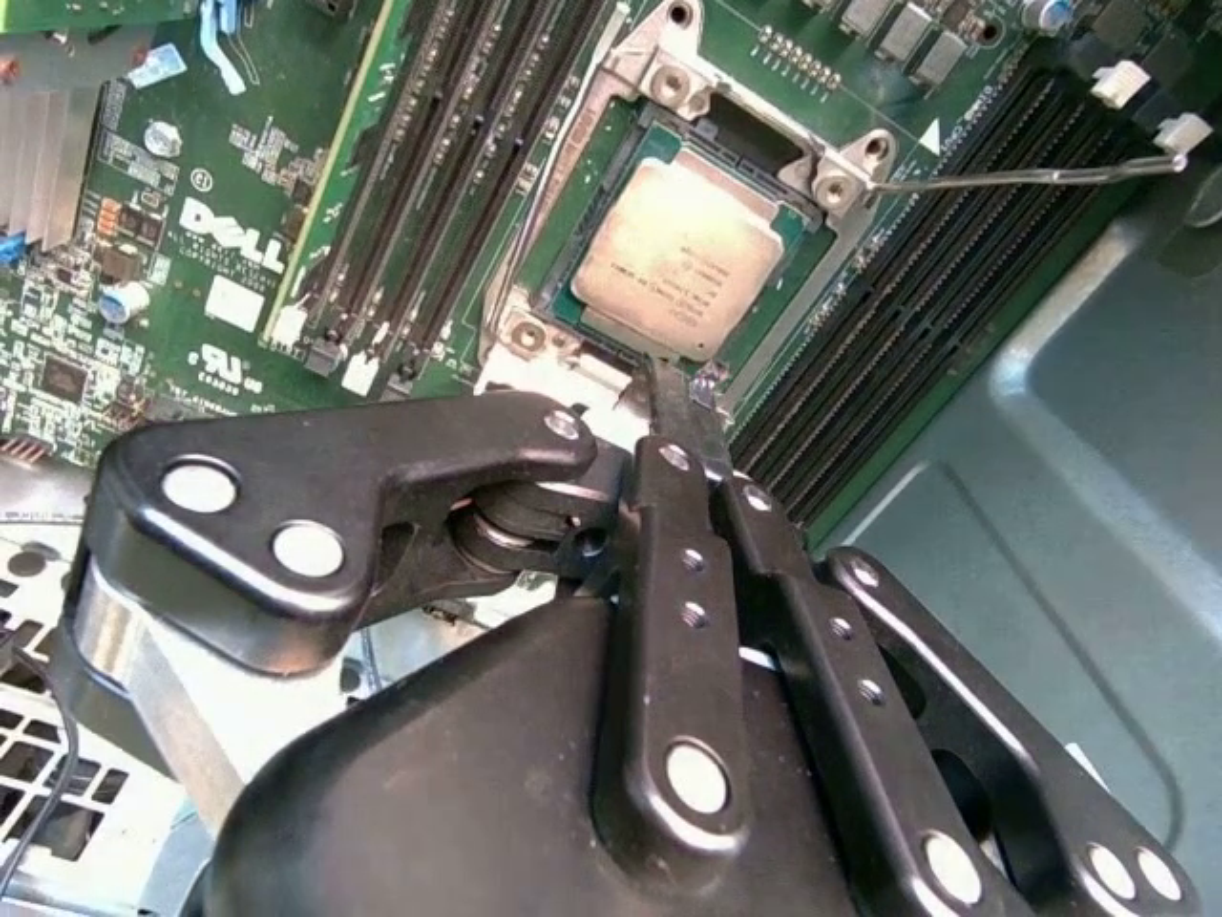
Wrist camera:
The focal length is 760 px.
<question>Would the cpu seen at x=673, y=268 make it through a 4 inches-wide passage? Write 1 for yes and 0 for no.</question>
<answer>1</answer>
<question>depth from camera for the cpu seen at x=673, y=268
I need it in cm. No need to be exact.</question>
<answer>I'd say 19 centimeters.</answer>
